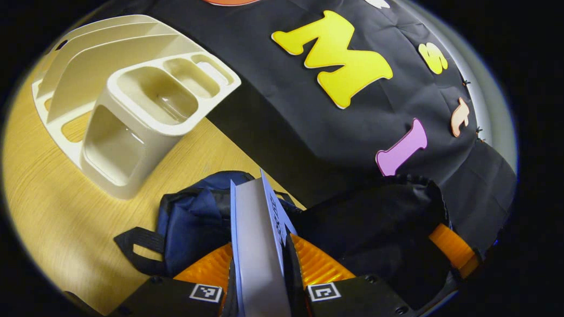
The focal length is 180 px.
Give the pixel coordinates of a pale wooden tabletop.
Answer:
(51, 212)

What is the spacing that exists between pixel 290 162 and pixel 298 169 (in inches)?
1.84

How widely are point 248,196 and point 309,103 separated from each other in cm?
43.4

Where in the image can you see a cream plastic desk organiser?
[138,109]

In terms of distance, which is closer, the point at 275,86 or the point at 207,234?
the point at 207,234

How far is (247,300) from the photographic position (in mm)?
68

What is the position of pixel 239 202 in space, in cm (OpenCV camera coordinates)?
(-3.7, 4.3, 14.1)

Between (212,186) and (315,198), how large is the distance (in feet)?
1.598

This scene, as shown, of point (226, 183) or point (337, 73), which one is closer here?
point (226, 183)

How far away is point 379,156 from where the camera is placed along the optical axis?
562 mm

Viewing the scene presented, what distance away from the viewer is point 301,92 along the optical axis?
0.479 meters

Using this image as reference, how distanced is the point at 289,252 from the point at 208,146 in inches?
14.37

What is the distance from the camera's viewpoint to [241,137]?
0.533m

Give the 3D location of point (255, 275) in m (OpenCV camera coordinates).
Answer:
(-0.015, 0.085, 0.084)

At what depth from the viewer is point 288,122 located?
511 millimetres

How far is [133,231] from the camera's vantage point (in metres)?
0.117

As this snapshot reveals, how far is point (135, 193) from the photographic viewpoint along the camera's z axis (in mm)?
159

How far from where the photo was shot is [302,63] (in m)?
0.438

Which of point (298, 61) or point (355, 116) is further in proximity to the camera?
point (355, 116)
